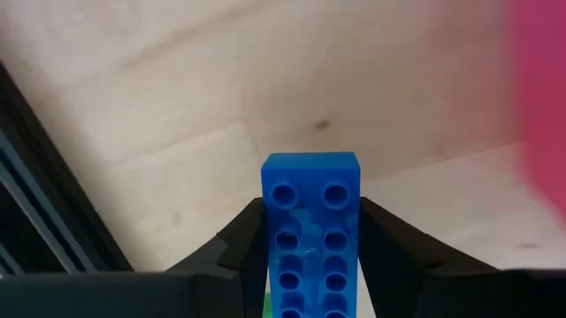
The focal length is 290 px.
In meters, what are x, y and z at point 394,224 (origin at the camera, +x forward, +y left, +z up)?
(0.078, -0.030, -0.017)

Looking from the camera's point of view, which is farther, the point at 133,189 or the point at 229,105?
the point at 133,189

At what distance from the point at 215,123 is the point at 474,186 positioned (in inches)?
5.01

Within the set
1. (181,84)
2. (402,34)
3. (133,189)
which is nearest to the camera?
(402,34)

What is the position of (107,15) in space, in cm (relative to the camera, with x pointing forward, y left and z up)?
(12.9, 8.1, 6.7)

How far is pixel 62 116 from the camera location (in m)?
0.152

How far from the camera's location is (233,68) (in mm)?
130

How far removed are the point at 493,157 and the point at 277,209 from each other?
103 mm

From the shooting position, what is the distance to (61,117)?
0.152 meters

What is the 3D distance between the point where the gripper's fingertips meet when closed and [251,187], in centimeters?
5.1

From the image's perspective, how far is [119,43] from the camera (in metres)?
0.133

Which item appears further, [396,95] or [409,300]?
[396,95]

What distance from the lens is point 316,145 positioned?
13.8 centimetres

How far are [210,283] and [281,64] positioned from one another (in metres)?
0.104

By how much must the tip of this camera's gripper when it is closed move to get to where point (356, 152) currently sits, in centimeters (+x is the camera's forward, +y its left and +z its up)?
(2.6, -2.4, 2.3)

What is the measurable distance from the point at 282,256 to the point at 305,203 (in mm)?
20

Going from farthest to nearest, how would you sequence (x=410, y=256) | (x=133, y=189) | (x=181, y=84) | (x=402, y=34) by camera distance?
1. (x=133, y=189)
2. (x=181, y=84)
3. (x=402, y=34)
4. (x=410, y=256)

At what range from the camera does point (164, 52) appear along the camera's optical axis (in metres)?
0.132

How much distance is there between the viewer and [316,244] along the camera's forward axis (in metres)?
0.093

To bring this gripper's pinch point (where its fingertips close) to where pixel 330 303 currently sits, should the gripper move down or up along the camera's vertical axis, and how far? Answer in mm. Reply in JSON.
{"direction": "down", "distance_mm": 29}

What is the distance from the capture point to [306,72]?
126 mm

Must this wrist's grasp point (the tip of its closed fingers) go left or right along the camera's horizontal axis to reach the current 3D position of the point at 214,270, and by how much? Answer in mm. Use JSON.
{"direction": "left", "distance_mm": 24}

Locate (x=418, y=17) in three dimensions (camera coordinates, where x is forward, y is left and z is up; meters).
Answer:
(0.112, -0.053, 0.057)

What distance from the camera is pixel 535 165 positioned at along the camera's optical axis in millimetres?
125

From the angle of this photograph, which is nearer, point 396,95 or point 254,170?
point 396,95

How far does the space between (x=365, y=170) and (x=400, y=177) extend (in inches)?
0.66

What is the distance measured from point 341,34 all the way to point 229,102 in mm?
59
